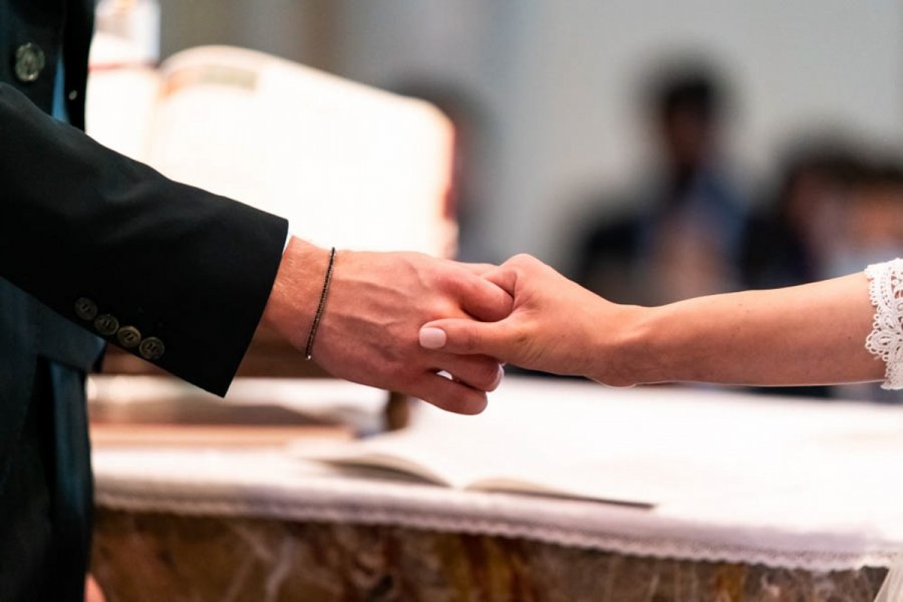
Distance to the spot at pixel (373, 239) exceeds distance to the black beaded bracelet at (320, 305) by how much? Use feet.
1.0

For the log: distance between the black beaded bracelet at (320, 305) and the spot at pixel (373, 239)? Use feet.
1.0

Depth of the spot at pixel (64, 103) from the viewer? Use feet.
4.1

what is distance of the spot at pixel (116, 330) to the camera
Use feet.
3.7

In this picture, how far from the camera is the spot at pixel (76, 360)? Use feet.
4.1

